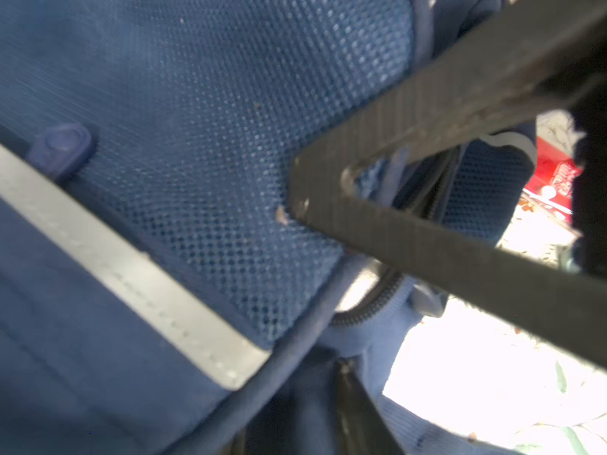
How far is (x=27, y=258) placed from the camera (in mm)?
59

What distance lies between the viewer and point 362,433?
2.49 inches

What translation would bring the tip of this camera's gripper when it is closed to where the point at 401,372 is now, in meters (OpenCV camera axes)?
(0.078, 0.049, 0.099)

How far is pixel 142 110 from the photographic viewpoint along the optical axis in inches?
2.81

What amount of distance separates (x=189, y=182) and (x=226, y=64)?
0.032m

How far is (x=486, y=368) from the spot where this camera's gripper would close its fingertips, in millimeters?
189

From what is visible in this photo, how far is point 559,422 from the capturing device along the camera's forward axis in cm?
20.0

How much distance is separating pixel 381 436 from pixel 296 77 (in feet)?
0.273

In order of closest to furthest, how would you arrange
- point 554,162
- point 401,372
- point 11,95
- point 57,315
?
point 57,315 < point 11,95 < point 401,372 < point 554,162

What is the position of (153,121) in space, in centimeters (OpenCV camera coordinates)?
(-4.3, -2.8, 7.0)

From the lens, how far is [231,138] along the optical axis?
0.064 meters

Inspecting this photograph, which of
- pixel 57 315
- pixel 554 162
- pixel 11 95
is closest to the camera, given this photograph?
pixel 57 315

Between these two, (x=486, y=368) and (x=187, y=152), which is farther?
(x=486, y=368)

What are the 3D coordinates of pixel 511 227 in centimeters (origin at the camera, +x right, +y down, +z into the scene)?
(19.3, 0.0, 25.1)

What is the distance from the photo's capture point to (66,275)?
59mm

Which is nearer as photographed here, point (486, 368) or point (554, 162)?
point (486, 368)

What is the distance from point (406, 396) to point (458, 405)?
3.9 cm

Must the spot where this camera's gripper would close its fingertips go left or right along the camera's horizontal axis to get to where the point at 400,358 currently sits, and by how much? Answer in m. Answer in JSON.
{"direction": "right", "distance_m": 0.078}

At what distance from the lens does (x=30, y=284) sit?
0.059 metres

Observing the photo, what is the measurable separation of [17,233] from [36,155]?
0.066 ft

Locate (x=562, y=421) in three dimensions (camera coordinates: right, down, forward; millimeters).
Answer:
(190, 134, 200)

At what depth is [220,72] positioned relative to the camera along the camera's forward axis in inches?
2.70

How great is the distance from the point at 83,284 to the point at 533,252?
32.2cm

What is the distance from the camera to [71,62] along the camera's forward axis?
0.274 ft

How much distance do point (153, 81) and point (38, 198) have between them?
0.139 feet

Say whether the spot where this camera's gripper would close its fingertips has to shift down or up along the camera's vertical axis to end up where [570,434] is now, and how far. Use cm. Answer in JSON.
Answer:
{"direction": "down", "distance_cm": 9.1}
